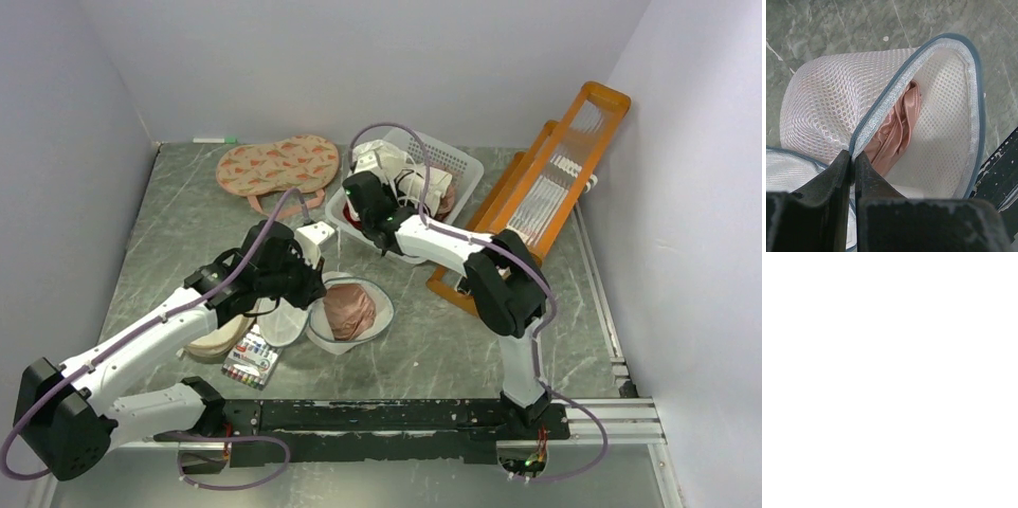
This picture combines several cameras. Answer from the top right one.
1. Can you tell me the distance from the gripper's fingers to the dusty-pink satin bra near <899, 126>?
11.6 centimetres
